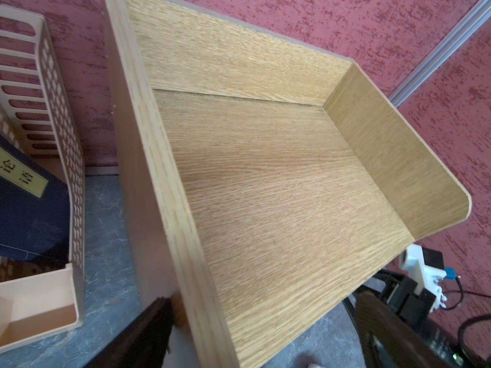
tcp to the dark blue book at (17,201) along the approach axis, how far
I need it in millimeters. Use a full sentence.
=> The forward distance from the fingertips along the approach axis to the dark blue book at (17,201) is 194 millimeters.
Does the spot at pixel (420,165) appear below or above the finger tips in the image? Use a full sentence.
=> In the image, the spot at pixel (420,165) is above the finger tips.
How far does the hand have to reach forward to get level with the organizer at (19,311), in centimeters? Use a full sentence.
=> The organizer at (19,311) lies ahead of the gripper tips, along the gripper axis, by 13.6 centimeters.
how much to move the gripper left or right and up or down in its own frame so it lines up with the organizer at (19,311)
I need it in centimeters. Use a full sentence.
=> The in-plane displacement from the gripper axis to the organizer at (19,311) amounts to 35.9 centimeters to the left and 20.5 centimeters down.
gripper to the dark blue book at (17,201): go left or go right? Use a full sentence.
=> To grasp the dark blue book at (17,201), the jaws have to slide left.
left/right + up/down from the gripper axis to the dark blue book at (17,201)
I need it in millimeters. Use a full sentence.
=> The in-plane displacement from the gripper axis to the dark blue book at (17,201) amounts to 349 millimeters to the left and 64 millimeters down.
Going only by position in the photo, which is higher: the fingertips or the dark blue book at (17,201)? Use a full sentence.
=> In the photo, the dark blue book at (17,201) appears higher than the fingertips.
